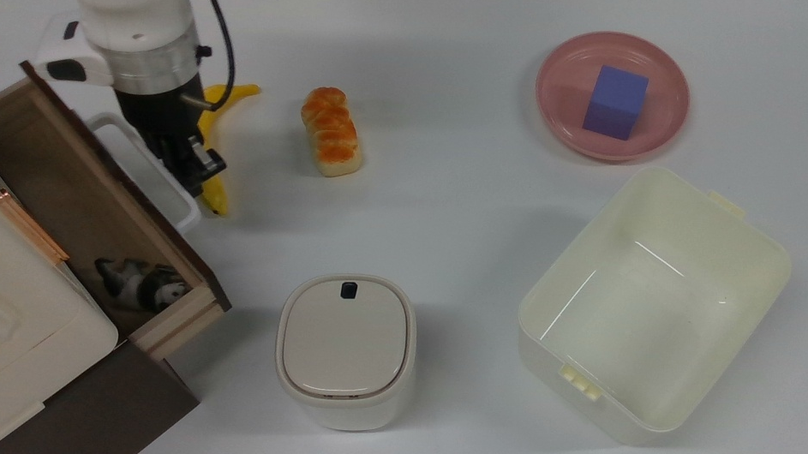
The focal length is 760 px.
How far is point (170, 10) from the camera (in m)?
0.600
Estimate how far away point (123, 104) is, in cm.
67.2
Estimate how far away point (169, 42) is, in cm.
61.6
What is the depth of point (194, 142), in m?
0.717
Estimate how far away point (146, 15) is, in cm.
58.5
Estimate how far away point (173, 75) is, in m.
0.637
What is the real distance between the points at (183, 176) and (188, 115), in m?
0.102
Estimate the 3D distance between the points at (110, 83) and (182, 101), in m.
0.060
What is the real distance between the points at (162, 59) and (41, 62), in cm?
10.0
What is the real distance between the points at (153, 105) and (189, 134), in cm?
5.0
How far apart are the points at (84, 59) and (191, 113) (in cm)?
10.0
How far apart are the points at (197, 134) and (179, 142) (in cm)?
1.8
